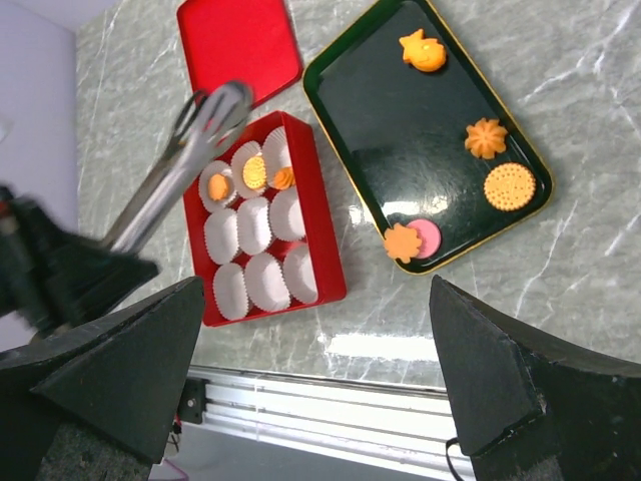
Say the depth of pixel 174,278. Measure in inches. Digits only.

26.3

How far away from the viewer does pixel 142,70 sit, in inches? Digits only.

28.9

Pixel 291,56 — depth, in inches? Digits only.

21.9

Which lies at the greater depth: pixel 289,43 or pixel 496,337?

pixel 289,43

